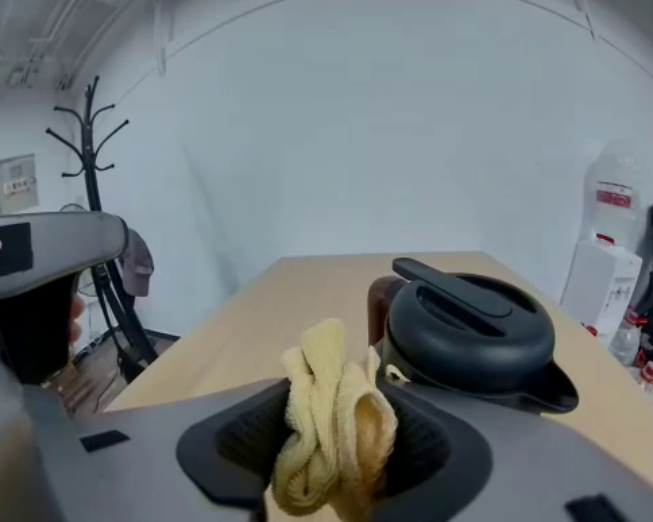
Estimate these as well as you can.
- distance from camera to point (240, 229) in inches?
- 43.6 inches
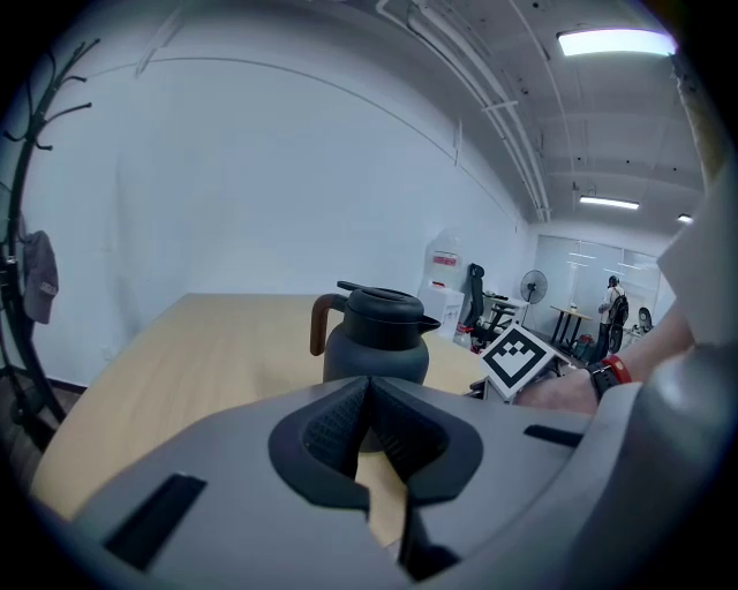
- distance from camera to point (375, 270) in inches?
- 49.1 inches
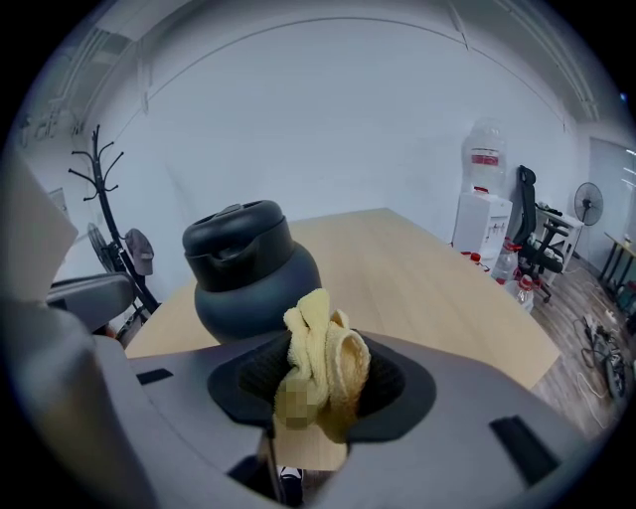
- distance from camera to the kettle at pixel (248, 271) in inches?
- 4.2 inches
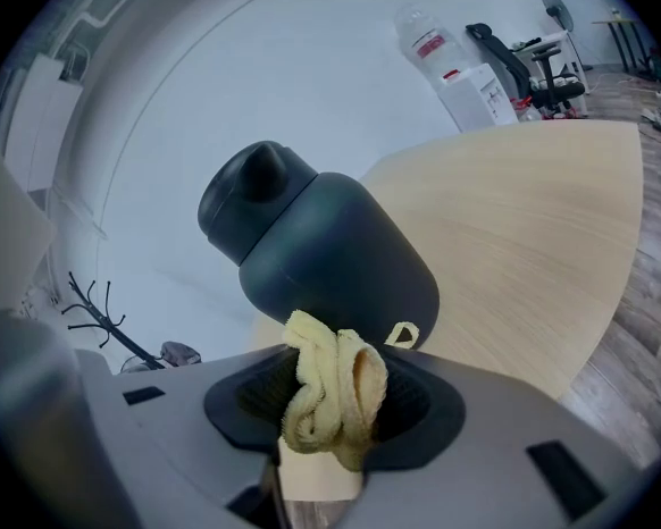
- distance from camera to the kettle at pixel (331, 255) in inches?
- 4.0 inches
